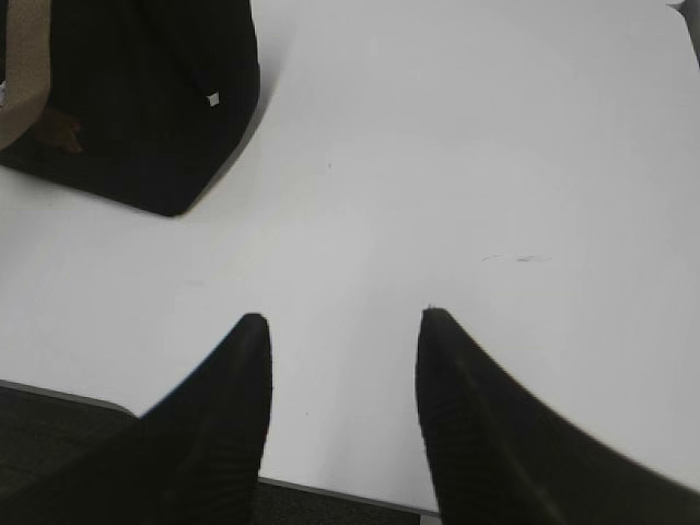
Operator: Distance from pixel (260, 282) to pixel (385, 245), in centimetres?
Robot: 9.2 cm
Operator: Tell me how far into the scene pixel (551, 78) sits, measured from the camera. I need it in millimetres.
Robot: 482 mm
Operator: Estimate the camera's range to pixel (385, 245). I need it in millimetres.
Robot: 387 mm
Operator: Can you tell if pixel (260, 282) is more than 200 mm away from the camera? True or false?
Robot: true
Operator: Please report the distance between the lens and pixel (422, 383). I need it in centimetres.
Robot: 11.4 cm
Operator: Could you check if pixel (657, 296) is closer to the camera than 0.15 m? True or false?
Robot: false
